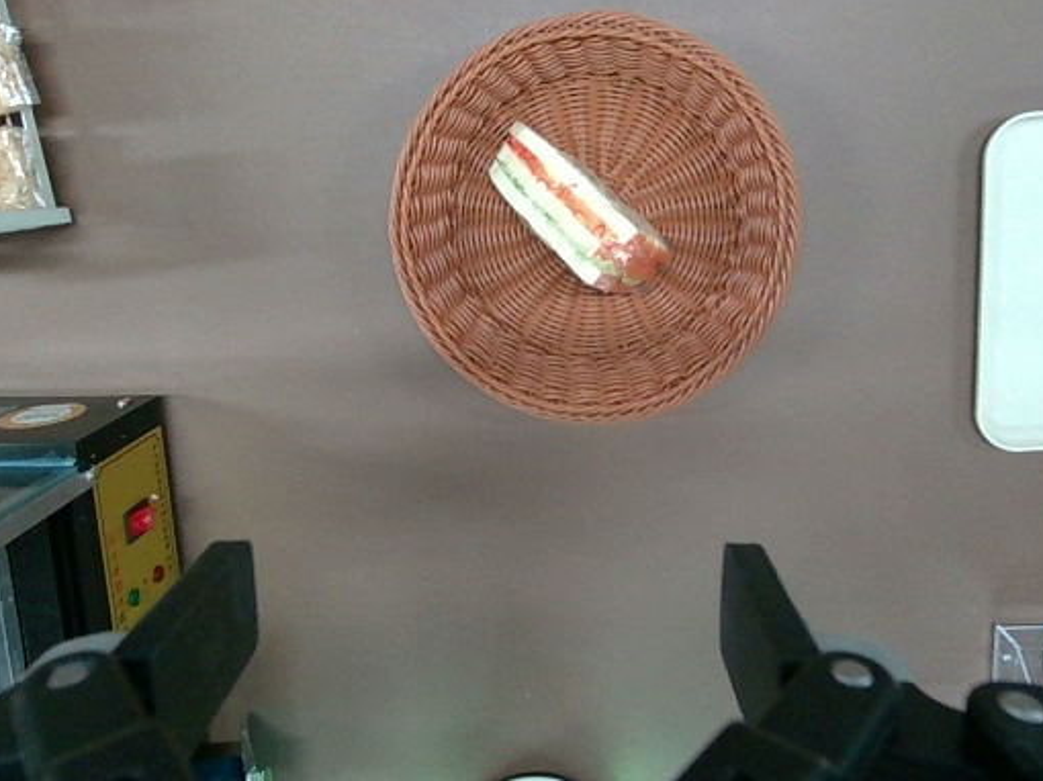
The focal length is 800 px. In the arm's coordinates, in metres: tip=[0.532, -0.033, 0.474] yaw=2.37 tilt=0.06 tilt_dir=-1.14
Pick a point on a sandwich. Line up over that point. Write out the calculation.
Sandwich: pixel (579, 207)
Where the gripper would land: (567, 282)
Error right in the image ≈ 0.012 m
Error up in the image ≈ 0.061 m
Image right, in the arm's axes = (cos(yaw), sin(yaw)) = (cos(2.37), sin(2.37)) = (-0.717, 0.697)
Image up, in the arm's axes = (-sin(yaw), cos(yaw)) = (-0.697, -0.717)
Move = error right · image right + error up · image up = 0.012 · (-0.717, 0.697) + 0.061 · (-0.697, -0.717) = (-0.051, -0.035) m
New position = tip + move = (0.532, -0.033) + (-0.051, -0.035) = (0.481, -0.068) m
Distance to move = √((-0.051)² + (-0.035)²) = 0.062 m
Lined up before the move (within 0.02 m)? 0.062 ≥ 0.02, so no
